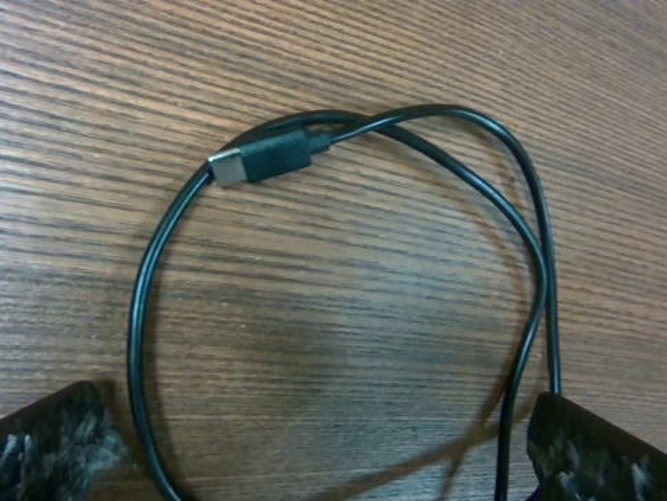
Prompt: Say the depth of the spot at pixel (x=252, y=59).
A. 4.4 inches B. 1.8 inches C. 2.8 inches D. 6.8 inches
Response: A.

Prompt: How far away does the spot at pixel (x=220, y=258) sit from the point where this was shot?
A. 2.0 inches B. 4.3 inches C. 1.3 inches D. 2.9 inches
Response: B.

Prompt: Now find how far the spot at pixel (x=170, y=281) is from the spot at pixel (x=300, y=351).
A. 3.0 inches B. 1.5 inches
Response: B.

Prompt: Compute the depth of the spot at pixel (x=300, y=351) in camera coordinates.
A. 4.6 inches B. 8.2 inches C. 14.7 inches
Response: A.

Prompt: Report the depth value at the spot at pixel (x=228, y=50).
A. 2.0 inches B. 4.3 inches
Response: B.

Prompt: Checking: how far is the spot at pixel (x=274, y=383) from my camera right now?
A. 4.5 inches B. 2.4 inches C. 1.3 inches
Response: A.

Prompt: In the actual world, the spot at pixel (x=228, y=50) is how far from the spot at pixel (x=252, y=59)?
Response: 0.2 inches

